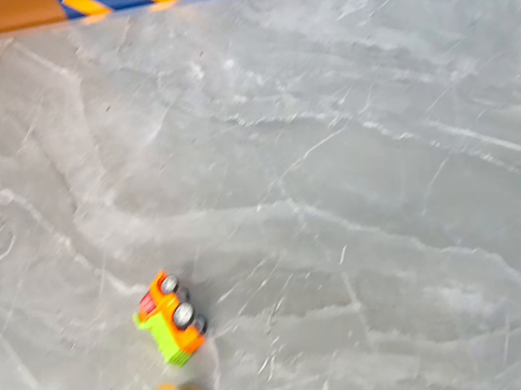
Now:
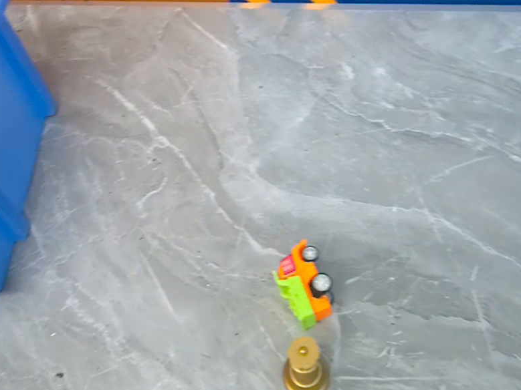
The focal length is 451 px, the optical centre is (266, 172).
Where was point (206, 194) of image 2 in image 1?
[61, 244]
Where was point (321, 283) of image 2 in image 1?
[183, 314]
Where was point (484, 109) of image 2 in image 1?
[334, 81]
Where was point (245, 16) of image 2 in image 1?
[83, 33]
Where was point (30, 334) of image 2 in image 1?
out of view
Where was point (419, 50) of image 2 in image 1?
[265, 32]
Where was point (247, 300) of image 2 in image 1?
[117, 350]
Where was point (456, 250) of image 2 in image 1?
[323, 236]
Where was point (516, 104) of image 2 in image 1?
[364, 68]
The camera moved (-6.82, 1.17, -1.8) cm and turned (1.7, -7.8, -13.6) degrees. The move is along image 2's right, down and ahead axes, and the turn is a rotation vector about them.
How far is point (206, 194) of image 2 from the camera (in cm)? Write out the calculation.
Match in image 1: (61, 244)
Lens distortion: small
Without the rotation = (61, 244) rotated by (-1.7, 7.8, 13.6) degrees = (118, 213)
Shift in x = 118 − 206 = -88 px
Pixels from centre = 118 − 266 = -148 px
Depth = (focal length × move right − pixels from centre × move ahead) ÷ shift = (451 × (-6.82) − (-148) × (-1.8)) ÷ (-88) = (-3075.82 − 266.4) ÷ (-88) = -3342.22 ÷ (-88) = 38.0 cm
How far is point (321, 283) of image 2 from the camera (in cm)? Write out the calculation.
Match in image 1: (183, 314)
Lens distortion: small, but non-square pixels can throw off triangulation
Depth by eye ≈ 29.3 cm
